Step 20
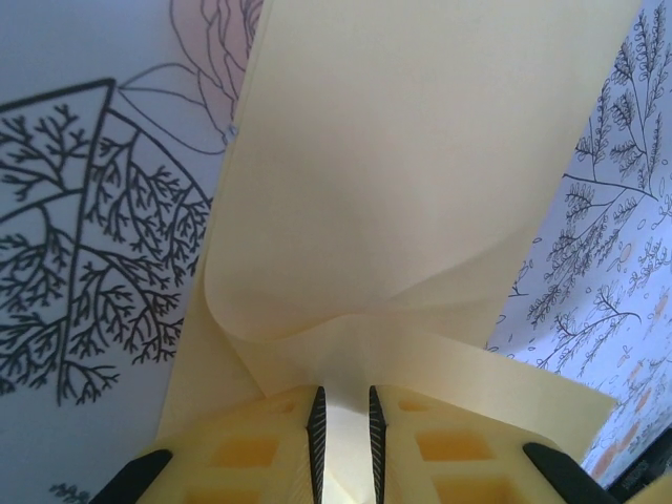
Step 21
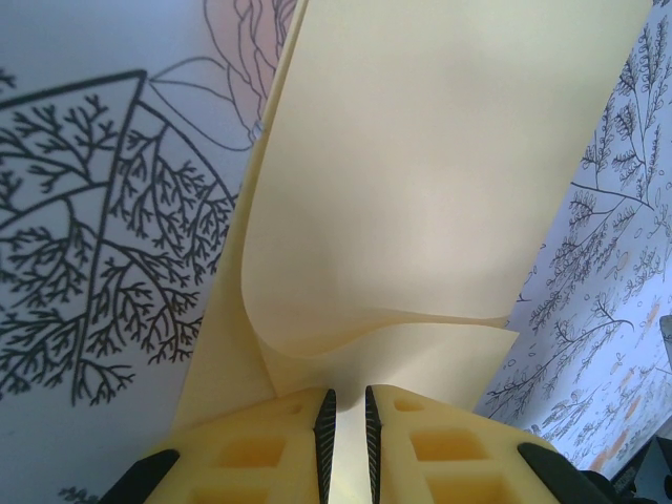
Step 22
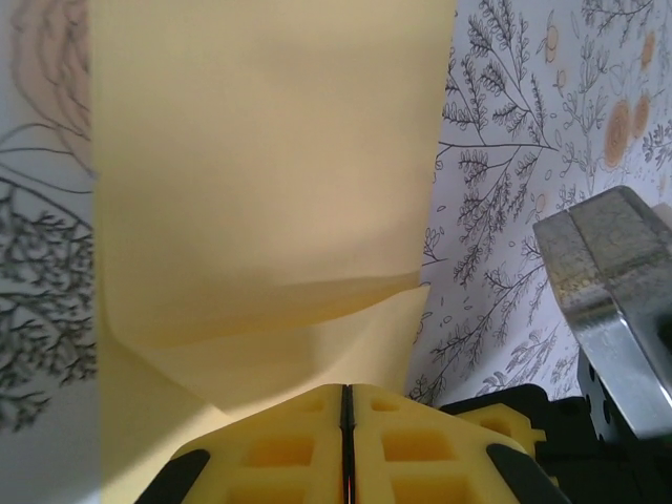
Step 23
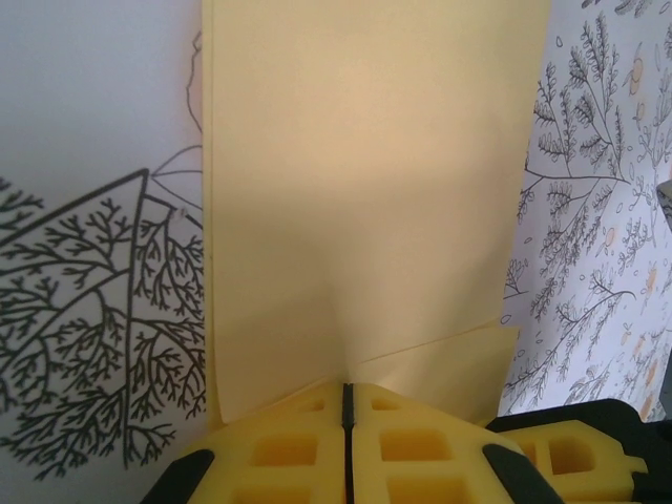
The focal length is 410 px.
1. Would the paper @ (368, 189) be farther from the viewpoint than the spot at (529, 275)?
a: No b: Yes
a
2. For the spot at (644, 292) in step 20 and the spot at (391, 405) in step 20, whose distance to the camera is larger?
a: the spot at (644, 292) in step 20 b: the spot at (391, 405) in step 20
a
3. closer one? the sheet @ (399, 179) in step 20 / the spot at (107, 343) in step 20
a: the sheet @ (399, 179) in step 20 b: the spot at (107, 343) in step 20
b
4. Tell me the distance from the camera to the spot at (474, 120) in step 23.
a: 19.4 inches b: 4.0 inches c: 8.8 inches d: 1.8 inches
b
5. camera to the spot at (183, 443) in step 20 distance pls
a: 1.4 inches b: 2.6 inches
b
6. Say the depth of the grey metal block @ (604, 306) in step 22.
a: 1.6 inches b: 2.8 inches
b
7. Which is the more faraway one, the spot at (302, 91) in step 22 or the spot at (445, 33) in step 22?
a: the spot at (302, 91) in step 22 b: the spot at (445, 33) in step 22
b
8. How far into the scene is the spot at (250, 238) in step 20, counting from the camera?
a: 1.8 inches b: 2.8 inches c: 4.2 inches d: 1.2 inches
b
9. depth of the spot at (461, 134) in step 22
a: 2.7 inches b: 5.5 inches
b
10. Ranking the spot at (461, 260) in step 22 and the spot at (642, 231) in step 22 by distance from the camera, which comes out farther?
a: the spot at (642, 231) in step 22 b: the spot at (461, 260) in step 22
b
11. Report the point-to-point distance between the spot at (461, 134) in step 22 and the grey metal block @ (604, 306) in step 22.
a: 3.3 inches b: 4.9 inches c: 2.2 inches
a
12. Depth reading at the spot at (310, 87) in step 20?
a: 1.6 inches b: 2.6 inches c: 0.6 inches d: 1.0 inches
b
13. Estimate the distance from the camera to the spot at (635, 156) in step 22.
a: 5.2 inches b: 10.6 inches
b
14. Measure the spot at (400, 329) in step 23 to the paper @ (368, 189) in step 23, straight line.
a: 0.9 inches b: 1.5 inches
b
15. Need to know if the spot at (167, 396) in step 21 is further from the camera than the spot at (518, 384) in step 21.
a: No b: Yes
a
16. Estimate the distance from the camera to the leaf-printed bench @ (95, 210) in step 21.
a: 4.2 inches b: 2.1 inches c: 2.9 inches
b
